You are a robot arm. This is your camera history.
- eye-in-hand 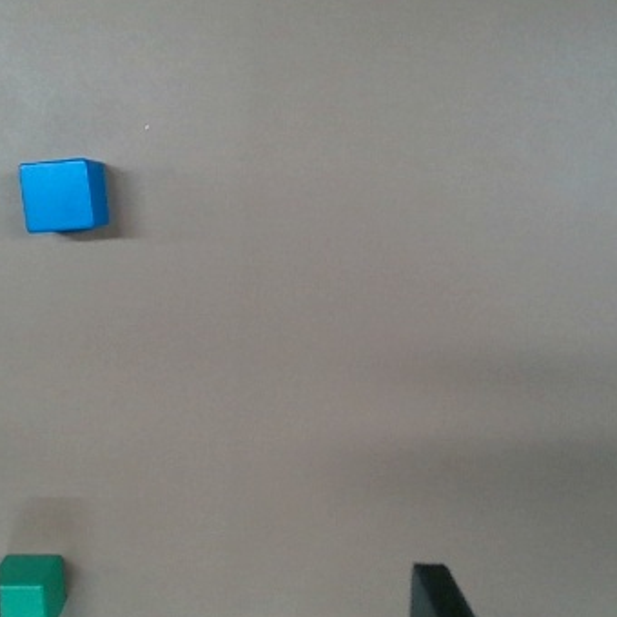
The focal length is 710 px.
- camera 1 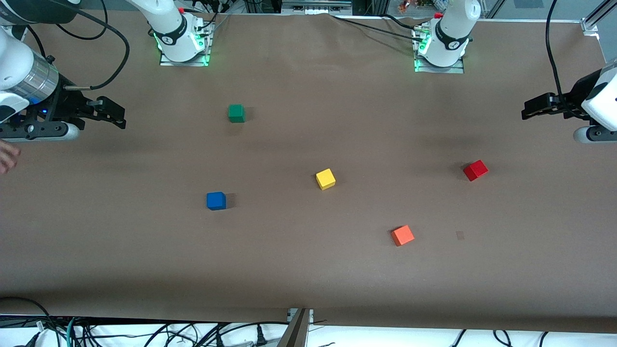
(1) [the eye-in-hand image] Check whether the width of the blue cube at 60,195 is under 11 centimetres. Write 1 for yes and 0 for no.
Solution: 1
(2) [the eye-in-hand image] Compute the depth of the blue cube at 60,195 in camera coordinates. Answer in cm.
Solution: 49 centimetres.
